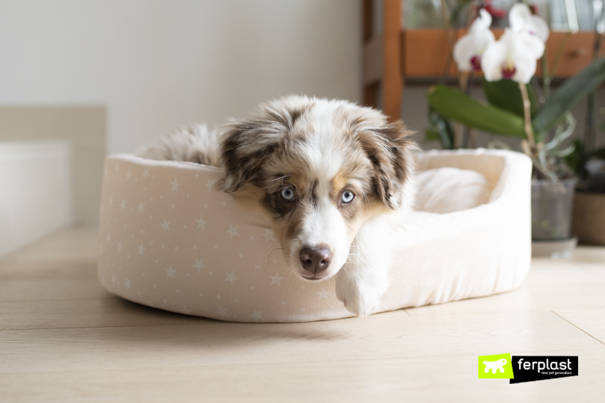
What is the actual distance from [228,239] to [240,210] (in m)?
0.10

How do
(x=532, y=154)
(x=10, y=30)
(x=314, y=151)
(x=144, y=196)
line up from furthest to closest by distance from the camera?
(x=10, y=30)
(x=532, y=154)
(x=144, y=196)
(x=314, y=151)

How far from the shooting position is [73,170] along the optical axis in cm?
402

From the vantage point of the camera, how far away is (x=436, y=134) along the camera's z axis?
3.41 m

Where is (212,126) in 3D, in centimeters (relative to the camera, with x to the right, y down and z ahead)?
(-65, -54, 389)

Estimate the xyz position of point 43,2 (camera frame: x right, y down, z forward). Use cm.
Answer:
(-184, -142, 382)

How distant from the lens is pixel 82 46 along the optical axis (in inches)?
153

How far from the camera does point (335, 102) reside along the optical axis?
6.25 feet

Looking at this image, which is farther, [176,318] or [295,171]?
[176,318]

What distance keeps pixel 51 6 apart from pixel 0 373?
3225mm

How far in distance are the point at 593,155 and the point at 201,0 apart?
2.86 metres

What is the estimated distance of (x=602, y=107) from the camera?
4.01 metres

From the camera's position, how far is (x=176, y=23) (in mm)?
3869

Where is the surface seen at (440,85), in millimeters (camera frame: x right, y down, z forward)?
(754, -636, 2936)

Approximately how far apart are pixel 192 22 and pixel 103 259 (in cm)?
239

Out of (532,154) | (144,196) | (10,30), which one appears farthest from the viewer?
(10,30)

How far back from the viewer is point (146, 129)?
3971mm

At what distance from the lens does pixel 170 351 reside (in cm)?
152

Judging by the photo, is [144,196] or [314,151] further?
[144,196]

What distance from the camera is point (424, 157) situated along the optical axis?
9.74 feet

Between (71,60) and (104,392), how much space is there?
3.24 m

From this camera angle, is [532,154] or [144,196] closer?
[144,196]

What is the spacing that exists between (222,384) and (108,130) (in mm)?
3087
